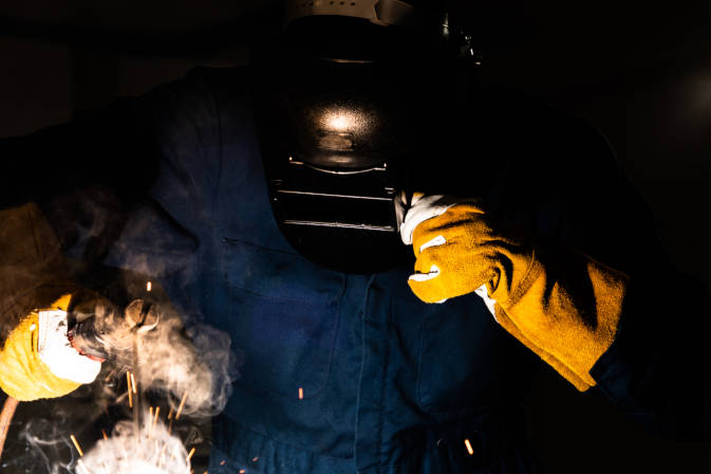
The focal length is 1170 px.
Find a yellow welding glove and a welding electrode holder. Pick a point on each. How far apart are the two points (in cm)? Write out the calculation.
Yellow welding glove: pixel (517, 283), depth ≈ 137.8 cm
Welding electrode holder: pixel (112, 329), depth ≈ 128.6 cm
Gap in the image plane ≈ 46.7 cm
Depth gap = 137.8 - 128.6 = 9.2 cm
Distance = √(gap in the image plane² + depth gap²) = √(46.7² + 9.2²) = 47.6 cm
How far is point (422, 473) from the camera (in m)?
1.565
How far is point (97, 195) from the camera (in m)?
1.567
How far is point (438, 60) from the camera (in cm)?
137.2
